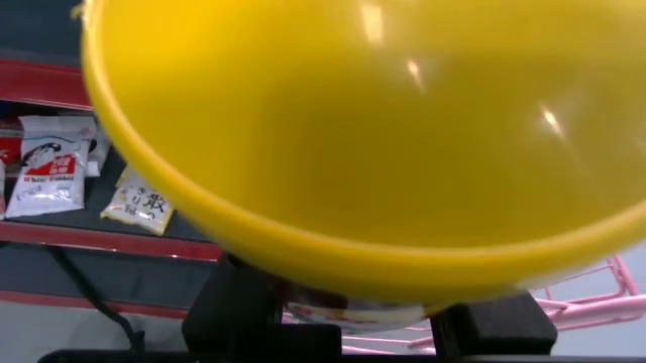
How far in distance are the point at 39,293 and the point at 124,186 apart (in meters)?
0.584

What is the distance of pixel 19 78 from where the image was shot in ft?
1.027

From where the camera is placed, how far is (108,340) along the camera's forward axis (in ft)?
3.235

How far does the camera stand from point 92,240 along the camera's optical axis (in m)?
0.660

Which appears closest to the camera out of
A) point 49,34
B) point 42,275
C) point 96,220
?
point 49,34

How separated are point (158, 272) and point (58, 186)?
42.9 centimetres

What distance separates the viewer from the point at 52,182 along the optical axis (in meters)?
0.659

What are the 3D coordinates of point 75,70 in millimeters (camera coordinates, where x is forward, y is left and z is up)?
(308, 229, 106)

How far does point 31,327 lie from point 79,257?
23.8 centimetres

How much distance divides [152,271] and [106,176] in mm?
405

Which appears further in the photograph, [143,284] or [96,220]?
[143,284]

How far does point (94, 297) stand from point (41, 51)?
2.910 ft

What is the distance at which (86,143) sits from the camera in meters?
0.696

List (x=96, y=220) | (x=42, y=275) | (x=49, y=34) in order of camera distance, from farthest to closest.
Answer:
(x=42, y=275) → (x=96, y=220) → (x=49, y=34)

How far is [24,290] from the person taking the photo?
0.953 meters

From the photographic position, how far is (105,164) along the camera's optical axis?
0.719 meters

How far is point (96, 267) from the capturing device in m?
0.989

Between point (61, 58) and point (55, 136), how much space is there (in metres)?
0.498

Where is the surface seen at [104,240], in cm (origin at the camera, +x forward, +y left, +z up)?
(65.9, 43.0, -11.5)

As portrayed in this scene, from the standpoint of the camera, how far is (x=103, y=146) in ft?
2.371

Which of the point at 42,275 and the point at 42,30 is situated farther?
the point at 42,275

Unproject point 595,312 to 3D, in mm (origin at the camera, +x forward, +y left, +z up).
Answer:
(397, -333, -156)
